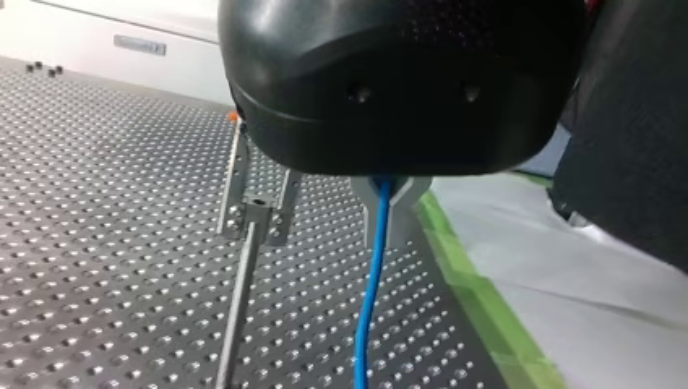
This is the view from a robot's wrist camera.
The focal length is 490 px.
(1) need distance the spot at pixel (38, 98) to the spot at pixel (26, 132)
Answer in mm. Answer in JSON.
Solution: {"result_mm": 129}
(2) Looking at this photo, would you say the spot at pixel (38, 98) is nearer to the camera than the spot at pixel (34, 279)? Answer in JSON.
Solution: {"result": false}
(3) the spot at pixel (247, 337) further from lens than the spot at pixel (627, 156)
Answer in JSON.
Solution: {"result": false}
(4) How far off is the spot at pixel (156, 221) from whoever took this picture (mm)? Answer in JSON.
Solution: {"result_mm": 431}
